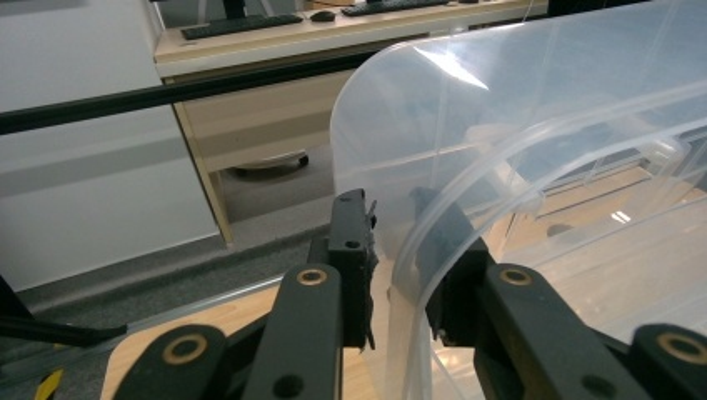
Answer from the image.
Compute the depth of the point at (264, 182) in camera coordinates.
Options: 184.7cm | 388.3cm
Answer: 184.7cm
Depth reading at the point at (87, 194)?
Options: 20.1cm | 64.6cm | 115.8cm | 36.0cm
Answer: 115.8cm
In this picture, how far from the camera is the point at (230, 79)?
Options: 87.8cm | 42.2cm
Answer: 87.8cm
